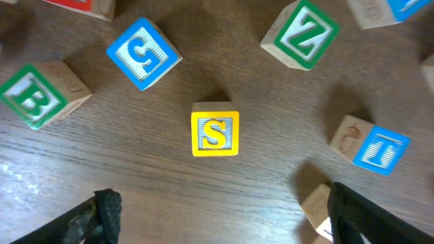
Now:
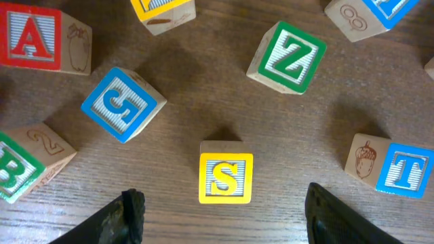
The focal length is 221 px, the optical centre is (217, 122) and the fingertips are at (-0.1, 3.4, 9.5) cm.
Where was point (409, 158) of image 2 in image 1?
[387, 141]
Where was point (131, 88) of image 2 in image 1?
[155, 40]
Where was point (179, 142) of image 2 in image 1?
[189, 98]
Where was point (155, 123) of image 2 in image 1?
[169, 78]
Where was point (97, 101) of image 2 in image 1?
[122, 47]
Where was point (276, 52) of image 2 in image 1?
[293, 27]
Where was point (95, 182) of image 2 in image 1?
[107, 124]
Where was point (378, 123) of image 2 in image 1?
[368, 108]
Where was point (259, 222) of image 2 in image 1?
[247, 179]
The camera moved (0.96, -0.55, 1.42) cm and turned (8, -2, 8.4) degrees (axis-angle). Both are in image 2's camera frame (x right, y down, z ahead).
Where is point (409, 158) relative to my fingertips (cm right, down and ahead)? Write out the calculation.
Same point in image 1: (387, 141)
Lens distortion: small, but there's too little parallax to triangulate reliably
Depth ≈ 12.7 cm
Right of the camera ≈ 11.2 cm
Down from the camera ≈ 2.1 cm
From the fingertips = (right, down, depth) - fingertips = (11.2, 2.1, 12.7) - (-0.1, 3.4, 9.5) = (11.3, -1.3, 3.2) cm
Between the fingers? no
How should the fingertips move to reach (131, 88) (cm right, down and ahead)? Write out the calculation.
Same point in image 1: (155, 40)
Lens distortion: small
With the camera's turn undone = (155, 40) rotated by (-8, 2, -8.4) degrees = (157, 83)
Parallax in x = 157 - 131 = 26 px
Pixels from centre = 157 - 217 = -60 px
Depth = (focal length × move right - pixels from centre × move ahead) / parallax = (221 × 0.96 - (-60) × 1.42) / 26 = (212.16 - (-85.2)) / 26 = 297.36 / 26 = 11.4 cm
Right of the camera = (x - centre x) × depth / focal length = (131 - 217) × 11.4 / 221 = -4.4 cm
Down from the camera = (y - centre y) × depth / focal length = (88 - 122) × 11.4 / 221 = -1.8 cm
From the fingertips = (right, down, depth) - fingertips = (-4.4, -1.8, 11.4) - (-0.1, 3.4, 9.5) = (-4.3, -5.2, 1.9) cm
Between the fingers? no
